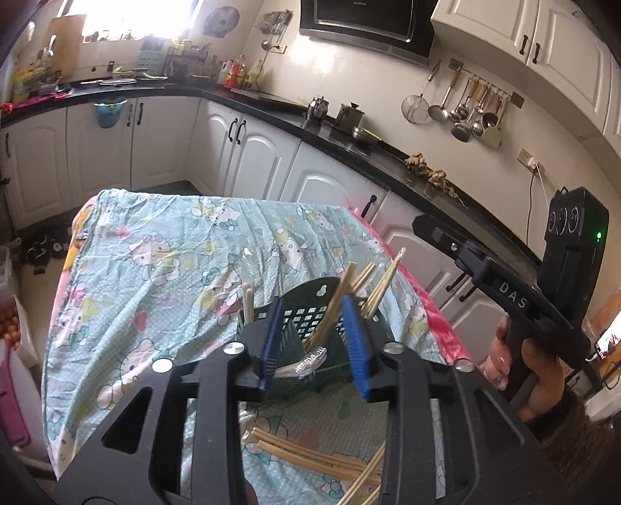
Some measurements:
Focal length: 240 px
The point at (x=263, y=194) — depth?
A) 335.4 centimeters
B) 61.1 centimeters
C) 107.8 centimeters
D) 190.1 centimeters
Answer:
C
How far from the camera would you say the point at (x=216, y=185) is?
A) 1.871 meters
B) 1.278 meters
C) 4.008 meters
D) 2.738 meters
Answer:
B
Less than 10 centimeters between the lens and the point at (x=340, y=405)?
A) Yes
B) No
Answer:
B
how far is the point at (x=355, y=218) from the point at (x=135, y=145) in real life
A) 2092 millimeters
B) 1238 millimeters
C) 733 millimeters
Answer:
B
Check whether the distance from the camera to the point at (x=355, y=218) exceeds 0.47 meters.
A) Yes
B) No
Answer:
A
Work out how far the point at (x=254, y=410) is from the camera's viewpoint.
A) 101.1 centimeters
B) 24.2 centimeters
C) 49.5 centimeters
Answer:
B
